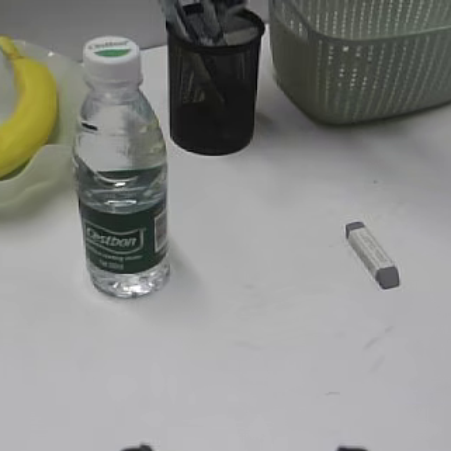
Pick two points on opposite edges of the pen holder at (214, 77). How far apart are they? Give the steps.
True size ≈ 7.4 cm
Edges: (169, 84), (256, 82)
Size in the image = √((256 - 169)² + (84 - 82)²) = 87 px
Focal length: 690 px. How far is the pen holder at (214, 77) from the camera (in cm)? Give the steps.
Distance from the camera = focal length · true size / size in the image = 690 · 7.4 / 87 = 58.7 cm
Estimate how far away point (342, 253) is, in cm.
53.1
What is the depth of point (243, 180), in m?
0.589
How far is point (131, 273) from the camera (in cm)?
46.8
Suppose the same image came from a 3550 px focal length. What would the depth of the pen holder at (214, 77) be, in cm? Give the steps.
Distance from the camera = focal length · true size / size in the image = 3550 · 7.4 / 87 = 302.0 cm
